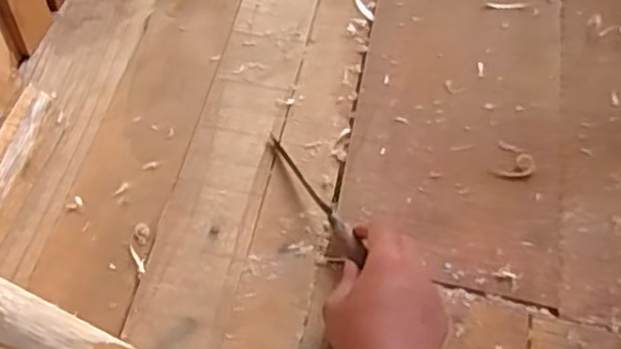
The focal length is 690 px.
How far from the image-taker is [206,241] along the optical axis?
2.055 feet

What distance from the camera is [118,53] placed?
2.394 feet

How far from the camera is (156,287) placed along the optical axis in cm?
59.9

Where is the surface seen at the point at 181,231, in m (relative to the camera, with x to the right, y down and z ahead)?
(-0.120, 0.053, 0.629)

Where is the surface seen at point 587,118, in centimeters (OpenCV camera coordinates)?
(26.7, -5.6, 71.8)

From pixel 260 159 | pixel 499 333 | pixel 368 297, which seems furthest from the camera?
pixel 260 159

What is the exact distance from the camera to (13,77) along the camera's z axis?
0.678 meters

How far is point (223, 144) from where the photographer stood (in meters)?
0.680

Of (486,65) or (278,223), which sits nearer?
(278,223)

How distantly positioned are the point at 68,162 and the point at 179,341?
21.3 cm

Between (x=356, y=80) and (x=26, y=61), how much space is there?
14.14 inches

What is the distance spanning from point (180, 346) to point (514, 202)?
0.329 m

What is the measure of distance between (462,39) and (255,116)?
24.2 cm

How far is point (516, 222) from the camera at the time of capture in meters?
0.656

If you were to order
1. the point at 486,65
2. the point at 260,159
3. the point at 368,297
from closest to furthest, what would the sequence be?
the point at 368,297 < the point at 260,159 < the point at 486,65

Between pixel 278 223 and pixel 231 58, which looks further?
pixel 231 58

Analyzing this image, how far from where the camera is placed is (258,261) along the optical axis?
62.2 cm

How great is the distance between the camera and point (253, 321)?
1.953 feet

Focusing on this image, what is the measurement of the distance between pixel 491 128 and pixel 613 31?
18.4 centimetres

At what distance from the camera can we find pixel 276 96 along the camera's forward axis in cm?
71.2

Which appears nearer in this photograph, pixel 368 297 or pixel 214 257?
pixel 368 297

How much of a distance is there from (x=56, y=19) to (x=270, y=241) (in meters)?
0.365

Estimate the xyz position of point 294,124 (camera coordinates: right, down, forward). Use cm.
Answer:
(-1.7, -5.1, 69.7)
